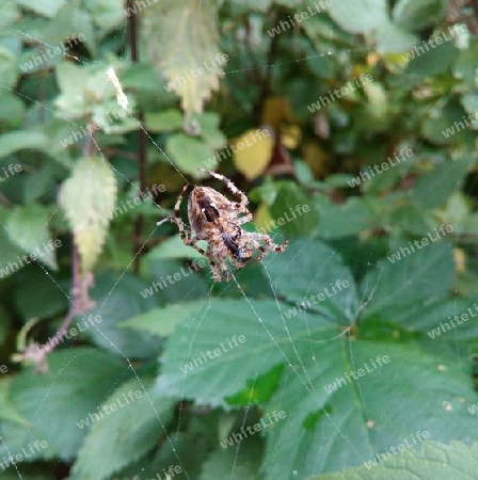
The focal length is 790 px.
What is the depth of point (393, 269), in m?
0.279
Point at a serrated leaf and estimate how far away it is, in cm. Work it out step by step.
Pixel: (230, 348)
Endpoints: (158, 378), (333, 314)
Size in the image = sqrt((333 - 158)**2 + (378 - 314)**2) = 186 px
Actual size ~ 6.0 cm
Depth = focal length * actual size / size in the image = 790 * 6.0 / 186 = 25.5 cm
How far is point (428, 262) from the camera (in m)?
0.281
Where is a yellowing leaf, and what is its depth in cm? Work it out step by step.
Pixel: (90, 206)
Endpoints: (86, 271), (92, 157)
Size in the image = sqrt((92 - 86)**2 + (271 - 157)**2) = 114 px
Actual size ~ 4.0 cm
Depth = focal length * actual size / size in the image = 790 * 4.0 / 114 = 27.7 cm
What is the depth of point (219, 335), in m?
0.258
